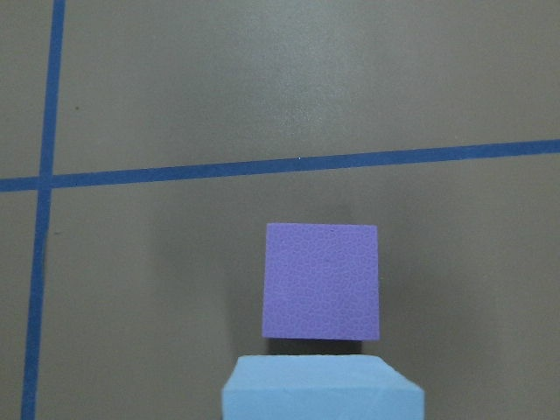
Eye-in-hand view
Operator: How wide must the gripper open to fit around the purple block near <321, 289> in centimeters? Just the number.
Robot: 6.3
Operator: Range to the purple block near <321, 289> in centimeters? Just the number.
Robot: 22.6
